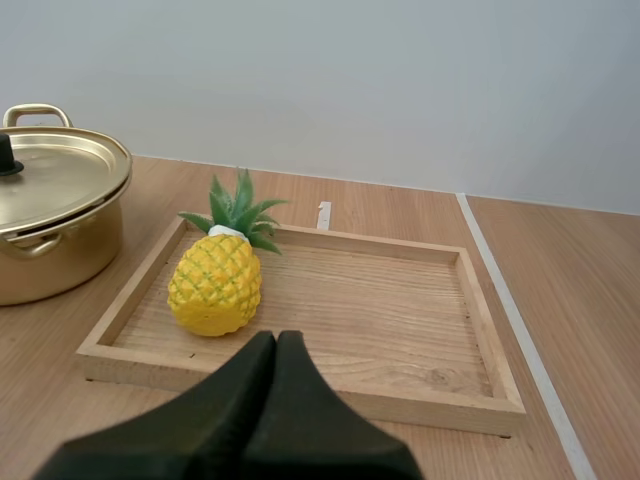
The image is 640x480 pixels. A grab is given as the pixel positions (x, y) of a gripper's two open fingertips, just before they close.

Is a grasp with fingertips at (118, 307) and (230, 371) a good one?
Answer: No

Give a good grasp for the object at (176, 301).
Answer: [[152, 299], [278, 285]]

